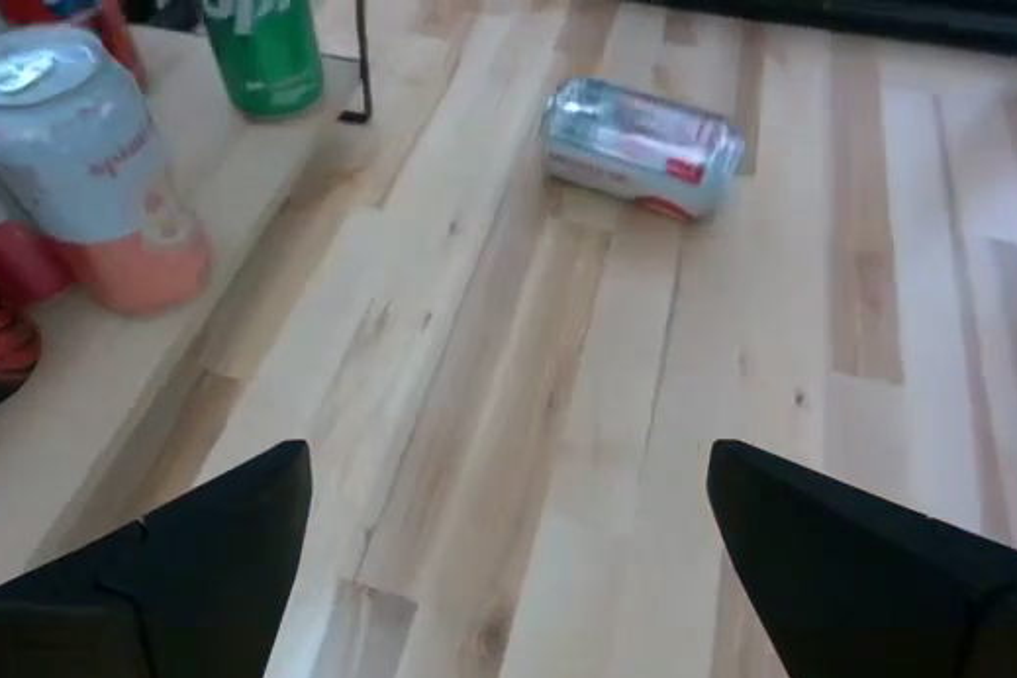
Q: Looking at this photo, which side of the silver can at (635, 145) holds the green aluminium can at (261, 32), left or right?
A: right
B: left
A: B
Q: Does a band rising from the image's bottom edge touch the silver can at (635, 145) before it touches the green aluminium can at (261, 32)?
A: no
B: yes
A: B
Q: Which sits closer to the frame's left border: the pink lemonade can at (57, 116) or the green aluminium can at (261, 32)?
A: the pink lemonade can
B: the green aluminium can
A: A
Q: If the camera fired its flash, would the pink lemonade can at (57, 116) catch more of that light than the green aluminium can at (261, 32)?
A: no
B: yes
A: B
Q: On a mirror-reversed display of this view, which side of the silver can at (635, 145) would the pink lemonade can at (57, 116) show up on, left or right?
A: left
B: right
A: B
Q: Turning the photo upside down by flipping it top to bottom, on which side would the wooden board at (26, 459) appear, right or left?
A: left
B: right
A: A
